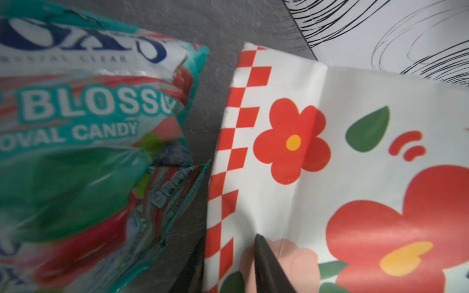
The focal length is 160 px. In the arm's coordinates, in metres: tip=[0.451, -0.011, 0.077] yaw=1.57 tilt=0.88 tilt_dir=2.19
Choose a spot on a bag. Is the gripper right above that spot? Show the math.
Bag: pixel (341, 170)
Spot straight below the gripper: (233, 241)
Error right in the picture ≈ 0.041 m
Error up in the picture ≈ 0.039 m
Picture right, in the arm's axes = (cos(yaw), sin(yaw)) = (cos(1.57), sin(1.57)) = (0.001, 1.000)
Picture up, in the arm's axes = (-sin(yaw), cos(yaw)) = (-1.000, 0.001)
Move = error right × picture right + error up × picture up = 0.041 × (0.001, 1.000) + 0.039 × (-1.000, 0.001) = (-0.039, 0.041) m
Target = tip + move = (0.451, -0.011) + (-0.039, 0.041) = (0.412, 0.030) m
Distance to move = √((-0.039)² + 0.041²) = 0.057 m
Lined up (within 0.02 m)? 0.057 ≥ 0.02, so no
